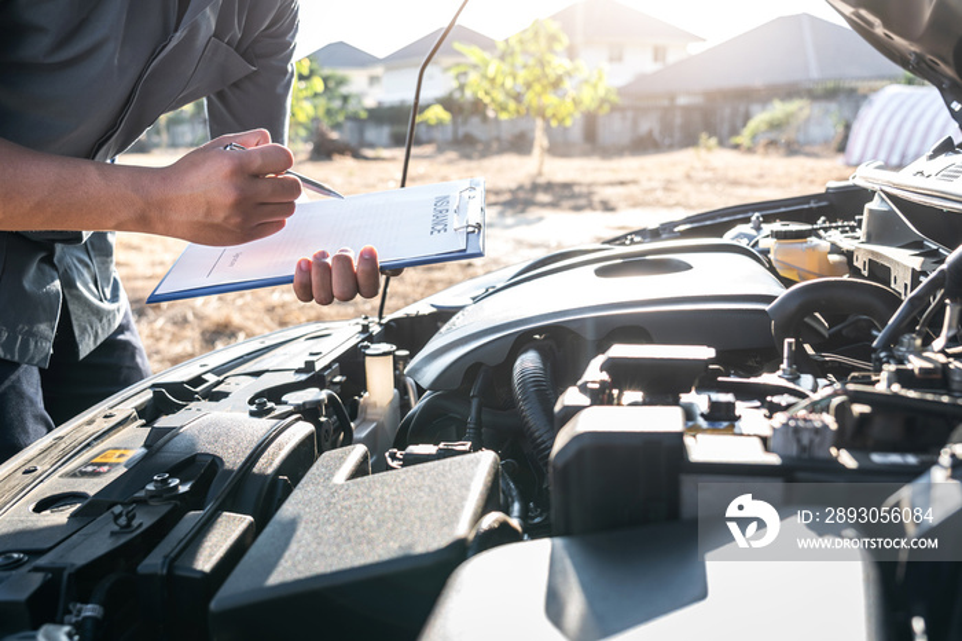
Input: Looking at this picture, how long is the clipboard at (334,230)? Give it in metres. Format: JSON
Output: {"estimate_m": 0.308}
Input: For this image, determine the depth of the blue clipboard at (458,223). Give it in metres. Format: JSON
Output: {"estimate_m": 0.981}
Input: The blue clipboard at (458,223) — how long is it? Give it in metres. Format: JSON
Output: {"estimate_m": 0.295}
